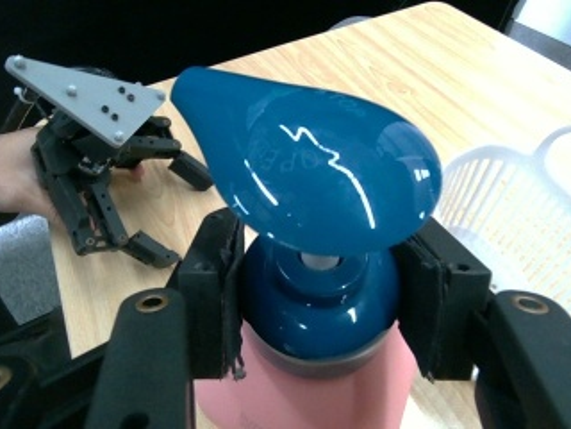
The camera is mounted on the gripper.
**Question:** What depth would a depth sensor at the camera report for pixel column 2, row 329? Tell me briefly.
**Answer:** 45.3 cm, roughly.

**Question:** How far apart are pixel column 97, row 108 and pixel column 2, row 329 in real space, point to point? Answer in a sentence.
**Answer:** I'd say 37.1 cm.

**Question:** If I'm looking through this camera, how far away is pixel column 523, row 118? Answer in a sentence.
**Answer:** Pixel column 523, row 118 sits about 42.0 cm away.

